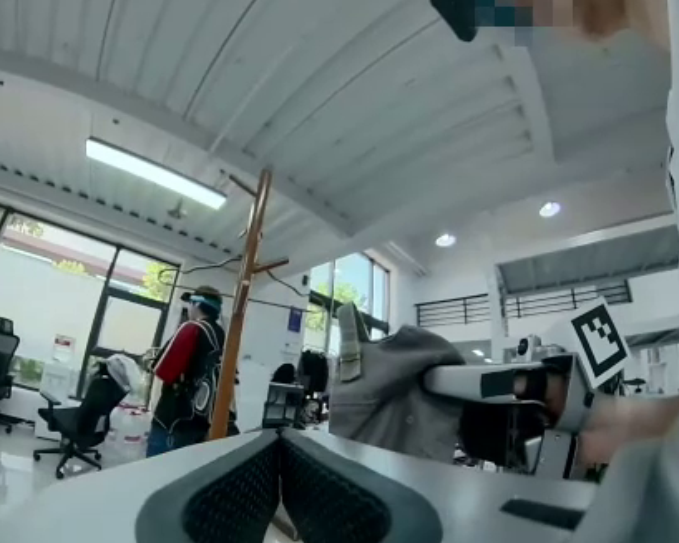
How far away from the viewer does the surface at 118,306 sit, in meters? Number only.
2.53
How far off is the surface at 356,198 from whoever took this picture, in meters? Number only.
2.60
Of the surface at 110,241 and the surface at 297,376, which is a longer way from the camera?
surface at 297,376
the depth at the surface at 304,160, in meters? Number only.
2.14
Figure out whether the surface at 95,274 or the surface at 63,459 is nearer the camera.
surface at 63,459
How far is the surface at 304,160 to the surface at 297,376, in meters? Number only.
3.39
